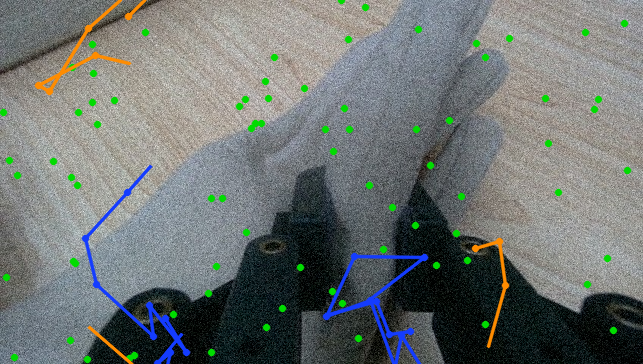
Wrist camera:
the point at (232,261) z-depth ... 4 in.
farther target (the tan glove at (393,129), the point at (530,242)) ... The point at (530,242).
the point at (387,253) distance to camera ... 3 in.
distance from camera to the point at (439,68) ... 3 in.
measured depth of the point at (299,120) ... 6 in.
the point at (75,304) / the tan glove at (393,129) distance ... 4 in.
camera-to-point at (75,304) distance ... 4 in.
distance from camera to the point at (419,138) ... 3 in.
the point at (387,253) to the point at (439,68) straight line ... 2 in.
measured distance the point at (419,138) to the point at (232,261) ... 3 in.
